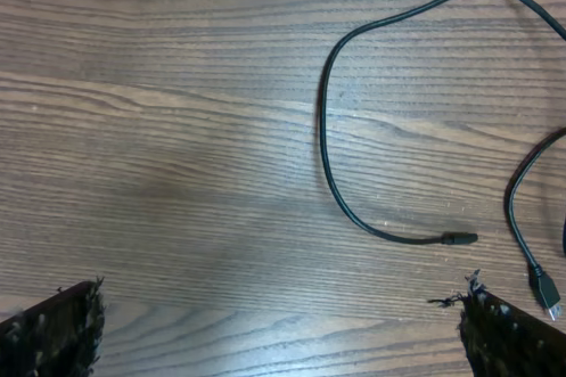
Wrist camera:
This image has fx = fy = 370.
The z-distance from the camera to the plug at (544, 289) is 30.3 cm.
To be in line with the plug at (544, 289), the fingertips should slide 21.4 cm right.
